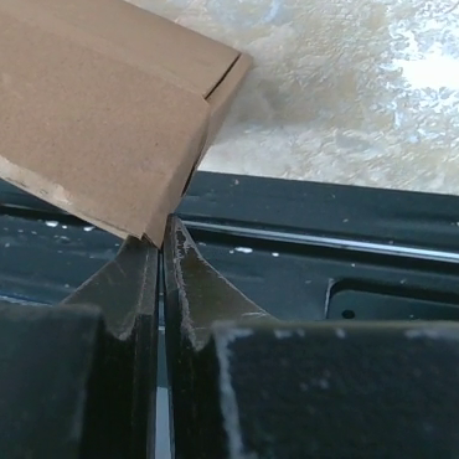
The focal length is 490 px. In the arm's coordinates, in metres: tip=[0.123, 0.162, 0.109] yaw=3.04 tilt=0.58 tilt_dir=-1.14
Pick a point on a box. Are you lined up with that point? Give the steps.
Box: pixel (55, 86)
Where the gripper would land: (229, 131)
Gap right in the image ~ -0.030 m
Gap up in the image ~ 0.042 m
Image right, in the arm's axes = (cos(yaw), sin(yaw)) = (cos(3.04), sin(3.04)) = (-0.995, 0.101)
Image up, in the arm's axes = (-sin(yaw), cos(yaw)) = (-0.101, -0.995)
Move = gap right * image right + gap up * image up = -0.030 * (-0.995, 0.101) + 0.042 * (-0.101, -0.995) = (0.026, -0.045) m
Goal = tip + move = (0.123, 0.162) + (0.026, -0.045) = (0.149, 0.117) m
Distance to move = sqrt(0.026**2 + (-0.045)**2) = 0.052 m
Lined up (within 0.02 m)? 0.052 >= 0.02, so no
